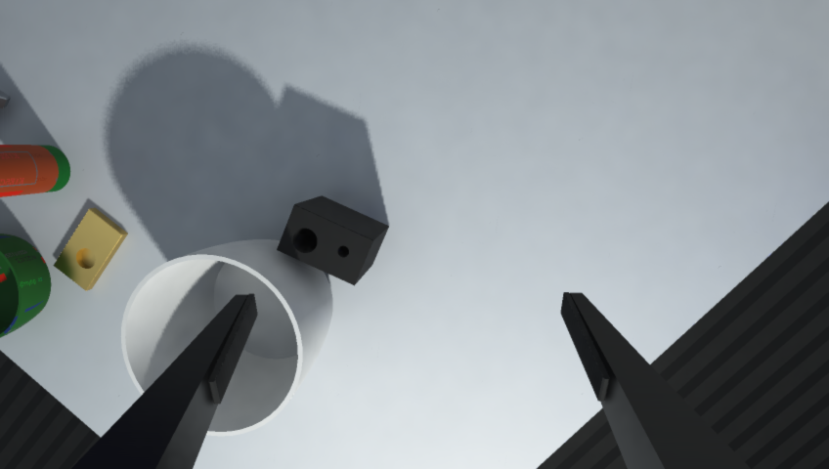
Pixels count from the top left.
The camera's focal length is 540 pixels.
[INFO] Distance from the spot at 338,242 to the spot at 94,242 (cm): 26.0
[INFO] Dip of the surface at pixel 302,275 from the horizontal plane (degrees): 86
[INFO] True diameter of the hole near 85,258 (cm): 2.0
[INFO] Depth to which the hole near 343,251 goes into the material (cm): 1.8
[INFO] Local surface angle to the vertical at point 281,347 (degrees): 90
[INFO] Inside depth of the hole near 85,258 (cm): 0.7
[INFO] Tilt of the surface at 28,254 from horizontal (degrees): 79
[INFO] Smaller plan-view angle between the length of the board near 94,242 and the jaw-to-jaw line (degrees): 52
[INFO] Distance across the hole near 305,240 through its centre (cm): 1.9
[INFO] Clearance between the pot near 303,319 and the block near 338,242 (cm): 0.6
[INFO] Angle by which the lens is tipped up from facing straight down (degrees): 11
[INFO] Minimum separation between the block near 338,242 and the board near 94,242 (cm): 17.3
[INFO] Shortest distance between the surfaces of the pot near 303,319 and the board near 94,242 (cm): 8.9
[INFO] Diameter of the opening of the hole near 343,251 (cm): 0.9
